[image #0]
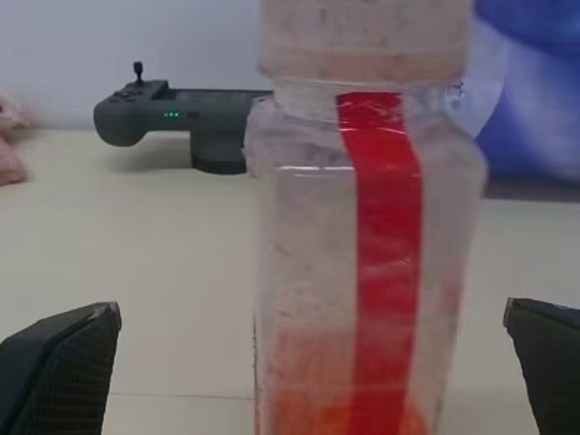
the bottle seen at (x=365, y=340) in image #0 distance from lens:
4.4 inches
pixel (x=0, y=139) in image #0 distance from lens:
19.7 inches
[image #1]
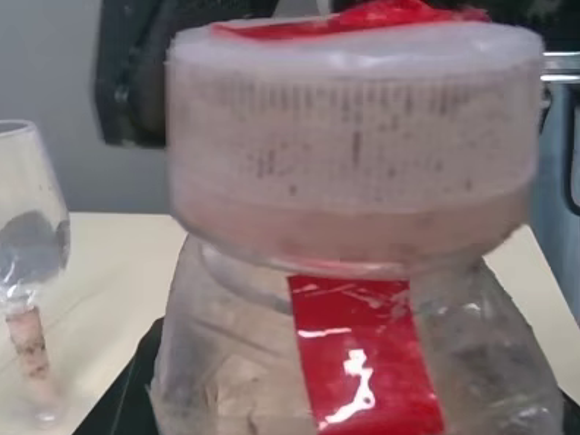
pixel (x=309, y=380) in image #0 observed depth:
4.5 inches
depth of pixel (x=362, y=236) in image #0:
4.1 inches
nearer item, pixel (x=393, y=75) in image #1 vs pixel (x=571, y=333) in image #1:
Pixel (x=393, y=75) in image #1
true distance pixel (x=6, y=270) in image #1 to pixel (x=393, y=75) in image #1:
10.2 inches
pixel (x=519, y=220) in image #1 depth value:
2.7 inches
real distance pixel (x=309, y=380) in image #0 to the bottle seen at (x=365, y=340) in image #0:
0.6 inches
